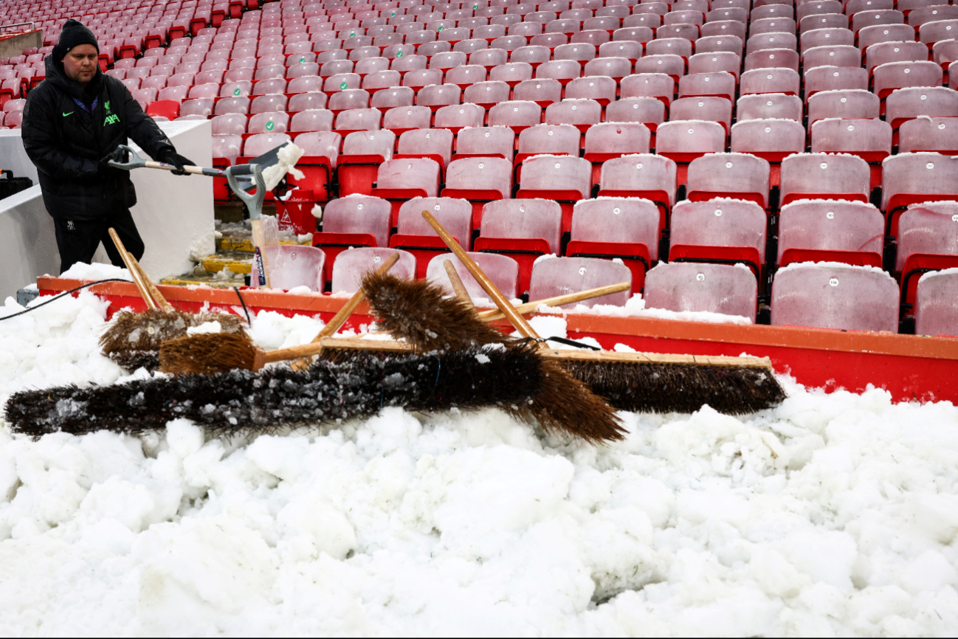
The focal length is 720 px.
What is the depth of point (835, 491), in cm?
150.4
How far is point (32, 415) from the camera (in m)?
1.641
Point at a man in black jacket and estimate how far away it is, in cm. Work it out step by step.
Position in the image: (87, 147)
Opposite edges: (71, 20), (114, 263)
Size in pixels = sqrt((114 - 71)^2 + (263 - 20)^2) = 247 px
Physical size ≈ 118.3 cm
Depth = focal length * physical size / size in pixels = 720 * 118.3 / 247 = 344.8 cm
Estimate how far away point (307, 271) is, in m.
3.454
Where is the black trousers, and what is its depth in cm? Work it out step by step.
Position in the image: (95, 234)
Opposite edges: (57, 243), (139, 233)
Size in pixels = sqrt((139 - 57)^2 + (243 - 233)^2) = 83 px
Physical size ≈ 41.4 cm
Depth = focal length * physical size / size in pixels = 720 * 41.4 / 83 = 359.1 cm
